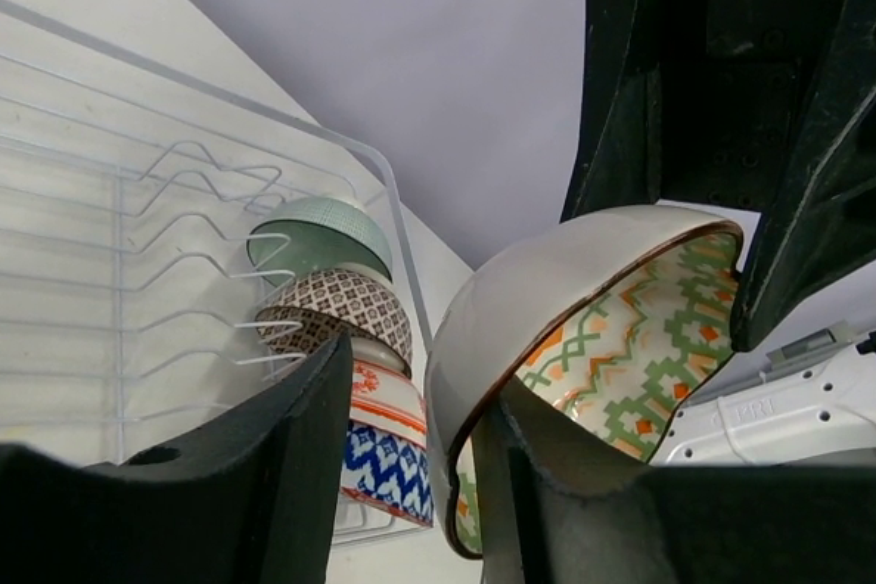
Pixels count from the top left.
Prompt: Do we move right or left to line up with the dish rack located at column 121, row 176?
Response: Left

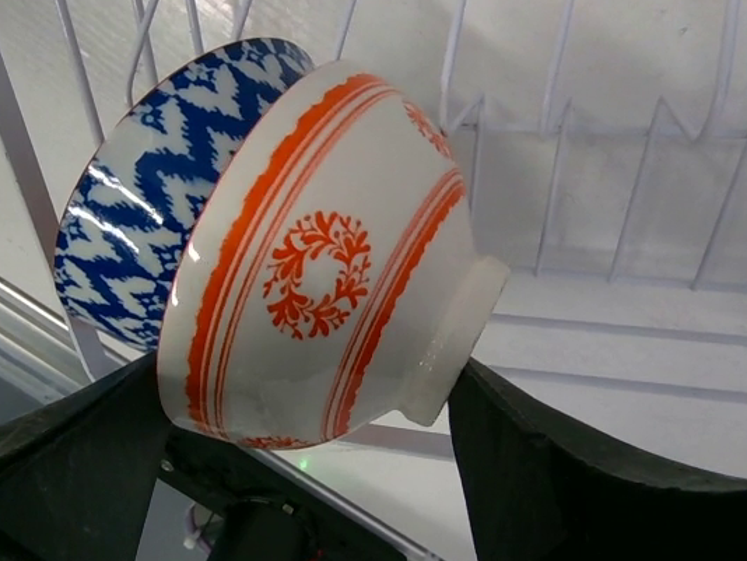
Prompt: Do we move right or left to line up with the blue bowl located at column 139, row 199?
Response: Left

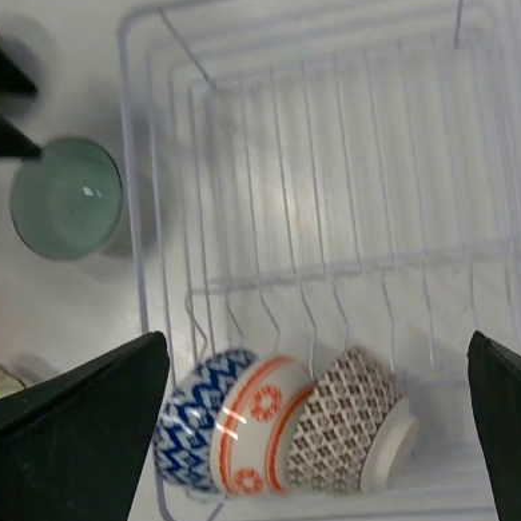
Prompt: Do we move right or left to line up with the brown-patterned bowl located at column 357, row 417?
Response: Right

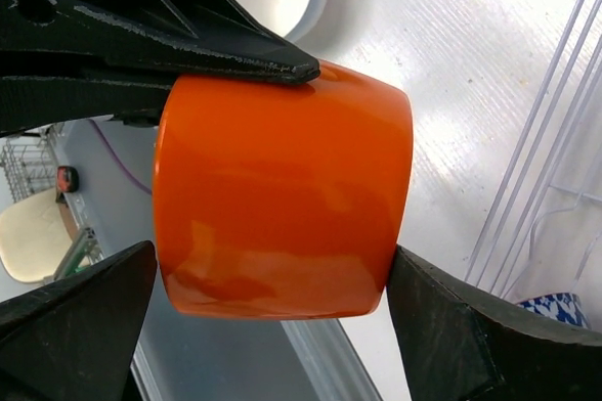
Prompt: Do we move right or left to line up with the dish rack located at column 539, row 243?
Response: Right

